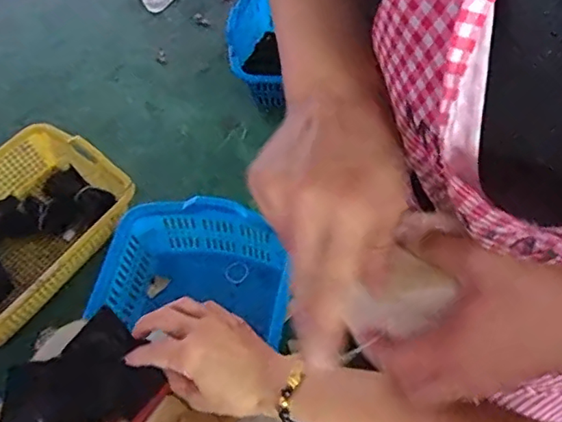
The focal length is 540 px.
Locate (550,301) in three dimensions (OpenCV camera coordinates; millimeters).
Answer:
(136, 46, 267)

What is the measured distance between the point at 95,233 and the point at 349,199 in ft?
3.805

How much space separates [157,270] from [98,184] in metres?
0.292

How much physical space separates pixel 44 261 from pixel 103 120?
1.350ft

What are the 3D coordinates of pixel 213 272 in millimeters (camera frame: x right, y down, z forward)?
(-161, 148, 1381)

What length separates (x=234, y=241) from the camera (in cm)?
134.3

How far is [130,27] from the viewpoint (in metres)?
1.816

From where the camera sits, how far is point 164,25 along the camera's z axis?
1.805m

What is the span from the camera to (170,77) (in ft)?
5.540

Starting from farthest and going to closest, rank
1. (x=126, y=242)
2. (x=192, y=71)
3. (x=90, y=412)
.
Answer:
(x=192, y=71) → (x=126, y=242) → (x=90, y=412)

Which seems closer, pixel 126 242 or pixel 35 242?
pixel 126 242

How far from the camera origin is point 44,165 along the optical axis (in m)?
1.491

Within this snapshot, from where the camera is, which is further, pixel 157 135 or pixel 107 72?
pixel 107 72

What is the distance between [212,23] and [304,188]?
165.1 centimetres

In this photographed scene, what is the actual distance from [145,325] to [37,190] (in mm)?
1131

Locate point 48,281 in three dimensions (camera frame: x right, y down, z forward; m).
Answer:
(-0.518, 0.152, 1.307)

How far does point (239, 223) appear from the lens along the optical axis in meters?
1.265

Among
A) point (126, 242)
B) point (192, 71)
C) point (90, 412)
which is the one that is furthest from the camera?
point (192, 71)

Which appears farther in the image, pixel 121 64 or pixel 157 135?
pixel 121 64

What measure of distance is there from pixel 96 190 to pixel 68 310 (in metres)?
0.312

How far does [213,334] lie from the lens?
1.544 ft

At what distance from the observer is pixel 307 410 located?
0.426 m

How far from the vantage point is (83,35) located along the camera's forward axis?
5.900 feet
